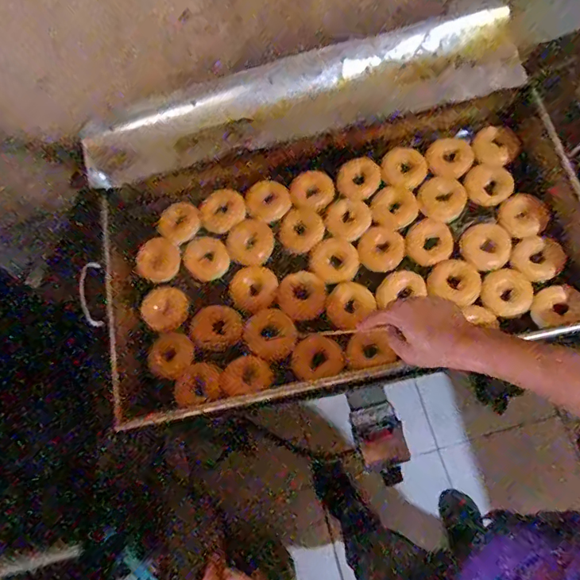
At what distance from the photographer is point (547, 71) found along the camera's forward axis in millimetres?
884

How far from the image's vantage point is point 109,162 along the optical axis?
92.5cm

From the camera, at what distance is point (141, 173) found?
0.949 metres

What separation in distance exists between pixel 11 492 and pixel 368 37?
0.951 metres

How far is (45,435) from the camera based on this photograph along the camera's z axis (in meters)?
0.728

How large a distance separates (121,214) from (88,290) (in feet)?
0.562

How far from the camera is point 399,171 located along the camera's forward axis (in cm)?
96.5

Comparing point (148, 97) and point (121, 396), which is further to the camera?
point (148, 97)

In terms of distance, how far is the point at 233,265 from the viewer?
94.9 cm

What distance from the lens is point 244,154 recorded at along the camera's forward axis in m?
0.977

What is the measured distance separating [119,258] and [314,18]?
56.1 centimetres

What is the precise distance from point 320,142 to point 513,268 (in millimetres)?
450

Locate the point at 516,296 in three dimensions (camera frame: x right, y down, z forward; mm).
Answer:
(406, 15, 833)

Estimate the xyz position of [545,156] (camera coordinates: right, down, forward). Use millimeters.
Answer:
(471, -244, 876)

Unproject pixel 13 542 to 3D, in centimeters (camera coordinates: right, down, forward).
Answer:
(-37.2, 34.2, 61.9)

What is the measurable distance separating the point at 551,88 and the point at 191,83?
669 millimetres

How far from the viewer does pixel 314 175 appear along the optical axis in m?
0.988

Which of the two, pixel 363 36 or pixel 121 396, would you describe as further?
pixel 363 36

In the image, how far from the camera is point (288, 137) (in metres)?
0.974

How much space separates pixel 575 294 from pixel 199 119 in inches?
30.12
